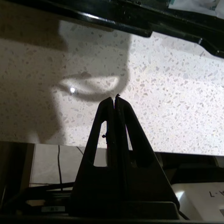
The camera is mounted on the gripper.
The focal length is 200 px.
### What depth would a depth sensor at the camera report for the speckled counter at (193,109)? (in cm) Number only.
23.3

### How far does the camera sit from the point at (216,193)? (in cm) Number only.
42.9

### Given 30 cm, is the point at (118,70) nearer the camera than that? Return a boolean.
True

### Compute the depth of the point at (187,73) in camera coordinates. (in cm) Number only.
19.9

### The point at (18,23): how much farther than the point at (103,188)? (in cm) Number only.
6.3

